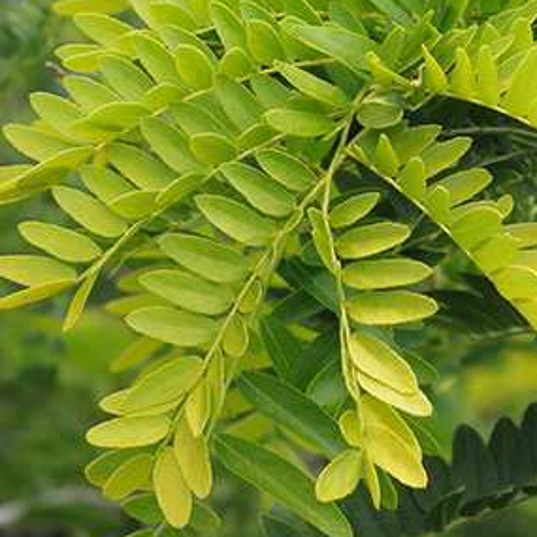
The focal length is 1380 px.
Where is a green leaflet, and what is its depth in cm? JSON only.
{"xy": [281, 483], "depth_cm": 31.5}
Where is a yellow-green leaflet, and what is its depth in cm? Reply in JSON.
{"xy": [172, 326], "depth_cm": 32.1}
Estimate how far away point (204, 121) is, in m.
0.346
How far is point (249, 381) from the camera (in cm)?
32.9
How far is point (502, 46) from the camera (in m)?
0.337
